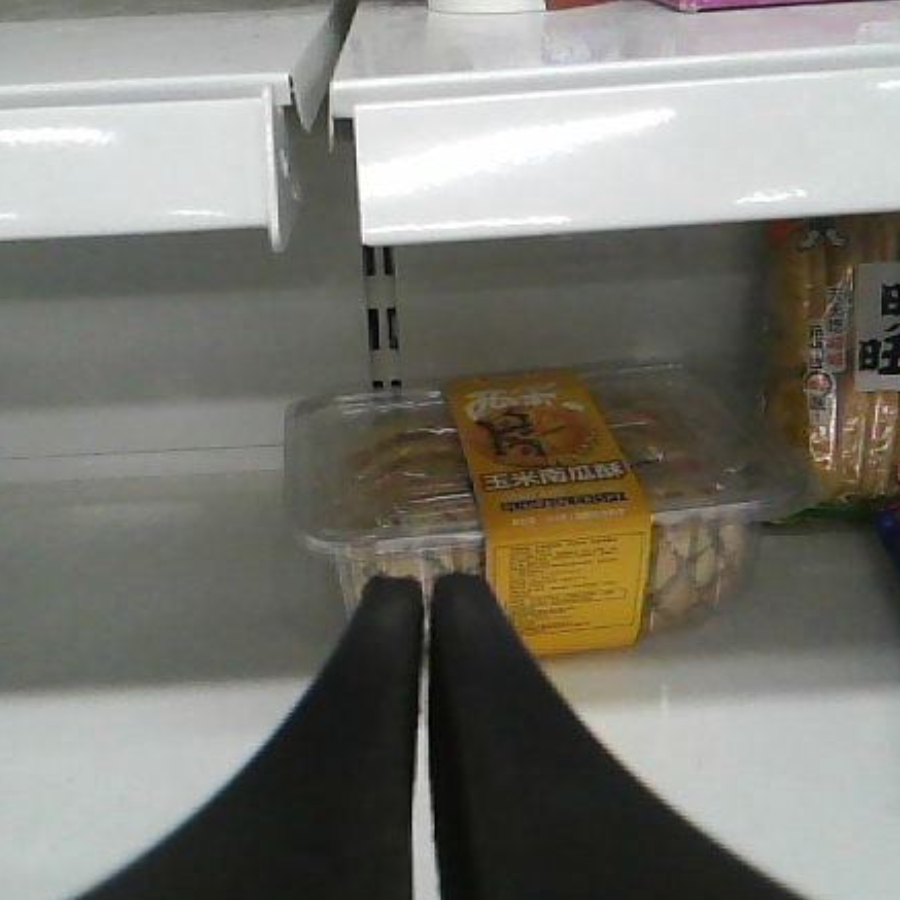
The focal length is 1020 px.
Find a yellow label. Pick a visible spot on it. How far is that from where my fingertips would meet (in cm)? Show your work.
Where the fingertips would meet: at (428, 651), depth ≈ 12.0 cm
Yellow label: at (563, 509), depth ≈ 43.6 cm
Forward = object depth − fingertip depth = 43.6 − 12.0 = 31.6 cm
Right of the fingertips ≈ 5.8 cm
Down from the fingertips ≈ 1.8 cm
Straight-line distance = √(forward² + right² + down²) = √(31.6² + 5.8² + 1.8²) = 32.2 cm
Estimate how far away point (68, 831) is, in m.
0.41
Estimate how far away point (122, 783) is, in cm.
43.4
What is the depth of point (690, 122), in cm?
20.5
